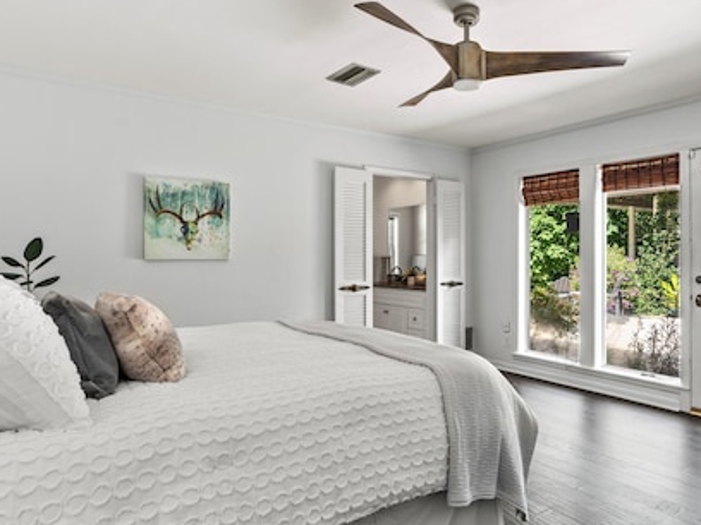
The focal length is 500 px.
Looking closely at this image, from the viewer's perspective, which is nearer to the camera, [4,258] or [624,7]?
[624,7]

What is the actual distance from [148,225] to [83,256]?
497mm

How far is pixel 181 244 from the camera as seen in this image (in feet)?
14.0

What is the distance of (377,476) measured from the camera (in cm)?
160

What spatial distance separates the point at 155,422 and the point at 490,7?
2.42 meters

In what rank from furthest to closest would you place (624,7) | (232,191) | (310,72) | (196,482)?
(232,191), (310,72), (624,7), (196,482)

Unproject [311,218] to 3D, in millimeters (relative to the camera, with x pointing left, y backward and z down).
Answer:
(347, -4897, -420)

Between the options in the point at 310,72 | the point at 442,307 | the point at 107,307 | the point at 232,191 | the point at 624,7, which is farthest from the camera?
the point at 442,307

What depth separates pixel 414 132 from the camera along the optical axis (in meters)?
5.17

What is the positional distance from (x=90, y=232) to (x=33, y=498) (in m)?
3.17

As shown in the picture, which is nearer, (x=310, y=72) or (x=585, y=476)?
(x=585, y=476)

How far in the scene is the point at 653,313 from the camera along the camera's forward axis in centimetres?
416

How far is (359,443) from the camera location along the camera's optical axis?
63.2 inches

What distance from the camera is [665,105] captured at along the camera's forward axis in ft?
12.9

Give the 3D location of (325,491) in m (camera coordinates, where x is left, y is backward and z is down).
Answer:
(0.07, -1.50, 0.68)

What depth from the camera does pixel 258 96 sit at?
4165 mm

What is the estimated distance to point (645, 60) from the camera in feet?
10.2

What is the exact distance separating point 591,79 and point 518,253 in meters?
2.22

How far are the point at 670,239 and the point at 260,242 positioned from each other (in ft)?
11.7

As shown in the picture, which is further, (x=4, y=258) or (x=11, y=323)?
(x=4, y=258)

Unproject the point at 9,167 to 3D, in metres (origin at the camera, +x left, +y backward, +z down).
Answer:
(2.32, -3.75, -0.66)

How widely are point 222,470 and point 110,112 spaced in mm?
3468

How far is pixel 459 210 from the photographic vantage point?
5681 mm
